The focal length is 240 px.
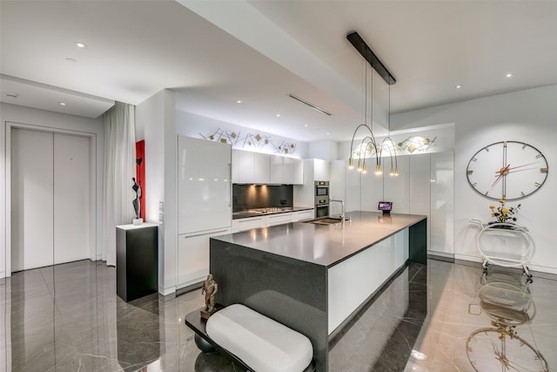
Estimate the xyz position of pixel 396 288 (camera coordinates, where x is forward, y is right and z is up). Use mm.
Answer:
(3246, 1628, -1417)

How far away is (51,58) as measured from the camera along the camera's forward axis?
7.68 ft

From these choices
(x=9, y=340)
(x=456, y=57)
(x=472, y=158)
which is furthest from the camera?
(x=472, y=158)

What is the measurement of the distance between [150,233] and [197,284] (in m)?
1.01

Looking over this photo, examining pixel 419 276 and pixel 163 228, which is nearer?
pixel 163 228

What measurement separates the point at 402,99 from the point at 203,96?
360 centimetres

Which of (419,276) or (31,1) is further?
(419,276)

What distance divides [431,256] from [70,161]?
7333mm

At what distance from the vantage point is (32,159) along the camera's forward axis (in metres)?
4.13

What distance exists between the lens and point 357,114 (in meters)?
4.07

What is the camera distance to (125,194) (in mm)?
3719

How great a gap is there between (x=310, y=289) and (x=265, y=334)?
1.38ft

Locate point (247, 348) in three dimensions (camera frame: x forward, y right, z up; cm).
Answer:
(147, -19, -101)

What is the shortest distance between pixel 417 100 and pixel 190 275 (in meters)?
4.97

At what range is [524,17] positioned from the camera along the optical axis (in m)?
2.32

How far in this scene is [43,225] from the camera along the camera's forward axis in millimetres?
4230

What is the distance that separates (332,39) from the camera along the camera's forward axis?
262 centimetres

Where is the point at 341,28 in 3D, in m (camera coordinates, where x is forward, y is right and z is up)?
(2.45, 0.66, 1.64)

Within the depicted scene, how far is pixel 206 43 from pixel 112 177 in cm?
326

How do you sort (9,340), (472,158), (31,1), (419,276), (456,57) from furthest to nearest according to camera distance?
(472,158) > (419,276) > (456,57) > (9,340) > (31,1)

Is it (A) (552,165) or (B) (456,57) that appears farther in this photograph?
(A) (552,165)

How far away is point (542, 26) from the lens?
2453mm

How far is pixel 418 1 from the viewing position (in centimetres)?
210
